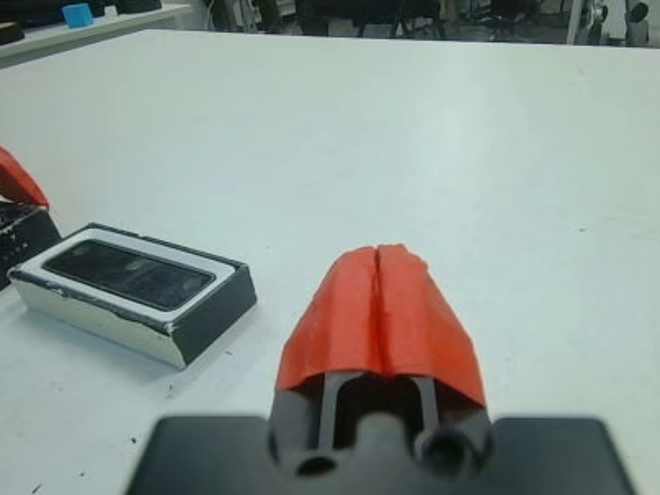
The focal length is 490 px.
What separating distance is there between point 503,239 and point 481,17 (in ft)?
11.581

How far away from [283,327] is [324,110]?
32.4 cm

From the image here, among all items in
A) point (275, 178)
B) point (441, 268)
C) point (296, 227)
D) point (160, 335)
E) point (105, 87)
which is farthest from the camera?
point (105, 87)

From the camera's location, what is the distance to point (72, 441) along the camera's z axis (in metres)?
0.173

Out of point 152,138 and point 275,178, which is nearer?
point 275,178

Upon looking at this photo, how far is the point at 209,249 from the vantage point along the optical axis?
0.923 feet

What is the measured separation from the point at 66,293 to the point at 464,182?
23.6 centimetres

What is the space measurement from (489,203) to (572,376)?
0.474 feet

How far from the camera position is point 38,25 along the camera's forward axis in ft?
3.702

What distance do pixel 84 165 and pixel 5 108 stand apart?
0.954 ft

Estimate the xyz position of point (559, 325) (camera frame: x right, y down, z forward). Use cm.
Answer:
(9.5, 3.2, 19.2)

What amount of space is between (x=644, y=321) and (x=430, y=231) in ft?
0.385

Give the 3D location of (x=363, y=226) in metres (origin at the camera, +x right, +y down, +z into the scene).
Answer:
(0.020, -0.012, 0.286)

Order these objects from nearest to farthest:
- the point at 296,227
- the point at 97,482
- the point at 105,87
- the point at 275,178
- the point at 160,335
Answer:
the point at 97,482, the point at 160,335, the point at 296,227, the point at 275,178, the point at 105,87

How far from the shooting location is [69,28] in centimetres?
105.1

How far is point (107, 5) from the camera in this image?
1.246m

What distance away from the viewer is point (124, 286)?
218 mm

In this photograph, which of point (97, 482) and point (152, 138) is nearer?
point (97, 482)

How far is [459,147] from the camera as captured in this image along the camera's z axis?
37.4 cm

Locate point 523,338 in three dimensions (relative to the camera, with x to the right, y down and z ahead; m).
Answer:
(0.078, 0.037, 0.189)

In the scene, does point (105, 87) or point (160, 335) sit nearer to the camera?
point (160, 335)

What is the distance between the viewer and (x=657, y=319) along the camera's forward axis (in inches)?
7.45

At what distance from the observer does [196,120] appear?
50.3cm
